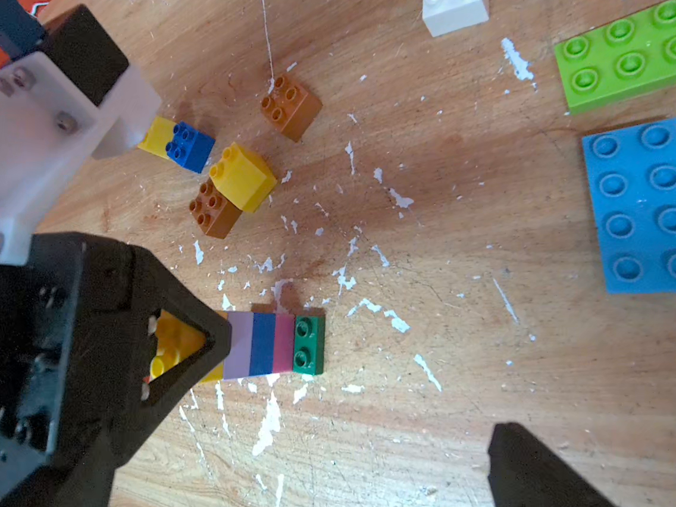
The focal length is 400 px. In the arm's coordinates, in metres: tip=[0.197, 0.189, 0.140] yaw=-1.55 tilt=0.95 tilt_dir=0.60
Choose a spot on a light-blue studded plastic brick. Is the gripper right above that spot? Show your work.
Light-blue studded plastic brick: pixel (646, 208)
Going straight down, the gripper lands at: (463, 396)
Offset right in the image ≈ 0.082 m
Offset up in the image ≈ 0.072 m
Image right, in the arm's axes = (cos(yaw), sin(yaw)) = (cos(-1.55), sin(-1.55)) = (0.021, -1.000)
Image up, in the arm's axes = (-sin(yaw), cos(yaw)) = (1.000, 0.021)
Move = offset right × image right + offset up × image up = 0.082 × (0.021, -1.000) + 0.072 × (1.000, 0.021) = (0.074, -0.080) m
Goal = tip + move = (0.197, 0.189) + (0.074, -0.080) = (0.271, 0.109) m
Distance to move = √(0.074² + (-0.080)²) = 0.109 m
Lined up (within 0.02 m)? 0.109 ≥ 0.02, so no
